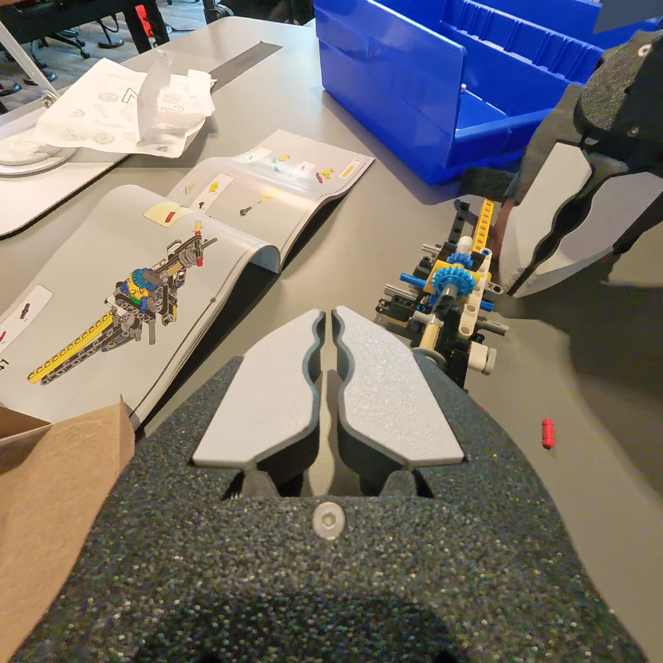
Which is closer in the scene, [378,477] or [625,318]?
[378,477]

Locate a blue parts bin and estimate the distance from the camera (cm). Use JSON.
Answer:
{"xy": [412, 89], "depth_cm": 24.5}

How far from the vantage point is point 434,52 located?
211mm

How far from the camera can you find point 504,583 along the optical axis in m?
0.043

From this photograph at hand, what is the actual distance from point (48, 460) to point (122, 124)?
34.6cm

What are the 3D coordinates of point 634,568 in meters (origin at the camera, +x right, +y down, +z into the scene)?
(0.140, 0.110, 0.129)

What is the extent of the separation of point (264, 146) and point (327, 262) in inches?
7.33

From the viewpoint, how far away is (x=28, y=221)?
0.772 feet

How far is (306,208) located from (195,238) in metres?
0.092

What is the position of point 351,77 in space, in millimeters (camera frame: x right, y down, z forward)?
(23, -295, 322)

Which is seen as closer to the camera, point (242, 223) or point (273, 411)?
point (273, 411)

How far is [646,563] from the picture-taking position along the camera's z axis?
0.427ft

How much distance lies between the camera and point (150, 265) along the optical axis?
0.596ft

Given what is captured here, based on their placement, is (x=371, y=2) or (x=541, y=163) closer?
(x=541, y=163)

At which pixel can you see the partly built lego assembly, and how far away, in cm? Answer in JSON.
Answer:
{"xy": [448, 297], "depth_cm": 14.6}

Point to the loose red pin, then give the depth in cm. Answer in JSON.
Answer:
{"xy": [548, 433], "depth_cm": 15.5}

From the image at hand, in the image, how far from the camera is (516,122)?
247 mm

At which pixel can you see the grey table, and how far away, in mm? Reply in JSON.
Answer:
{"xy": [376, 222], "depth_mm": 253}

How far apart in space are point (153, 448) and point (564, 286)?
0.277m

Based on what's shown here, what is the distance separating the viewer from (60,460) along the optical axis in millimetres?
142

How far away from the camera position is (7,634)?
11.1 cm

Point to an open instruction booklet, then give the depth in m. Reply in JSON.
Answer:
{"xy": [143, 269], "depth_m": 0.181}
